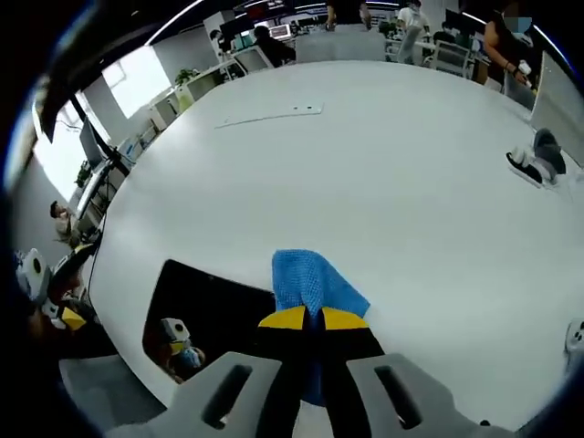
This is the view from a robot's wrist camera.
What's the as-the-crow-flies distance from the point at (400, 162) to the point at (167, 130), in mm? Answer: Roughly 942 millimeters.
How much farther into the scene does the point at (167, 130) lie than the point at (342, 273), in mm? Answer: Roughly 481 millimeters.
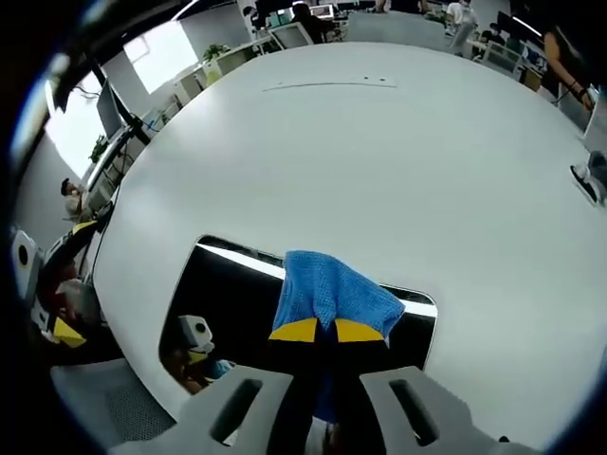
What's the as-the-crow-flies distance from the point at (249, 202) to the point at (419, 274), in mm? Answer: Roughly 175 millimeters.
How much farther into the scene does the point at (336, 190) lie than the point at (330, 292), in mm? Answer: Roughly 75 millimeters.
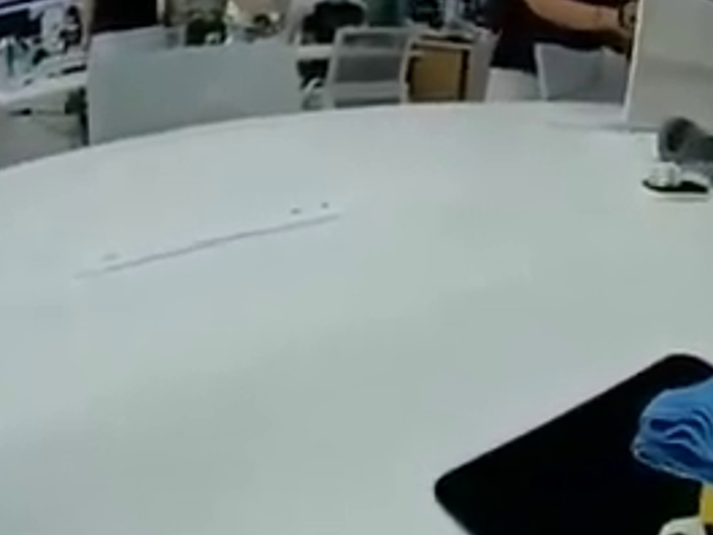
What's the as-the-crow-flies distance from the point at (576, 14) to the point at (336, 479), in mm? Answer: Roughly 1661 millimeters.
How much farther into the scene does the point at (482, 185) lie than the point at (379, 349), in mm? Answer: Roughly 376 millimeters.
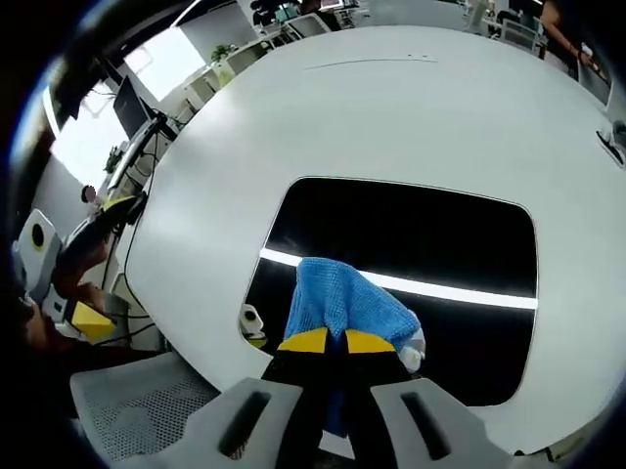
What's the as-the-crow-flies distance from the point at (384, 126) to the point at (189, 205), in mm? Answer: Roughly 293 millimeters.
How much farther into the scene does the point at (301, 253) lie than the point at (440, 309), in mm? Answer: Roughly 51 millimeters.
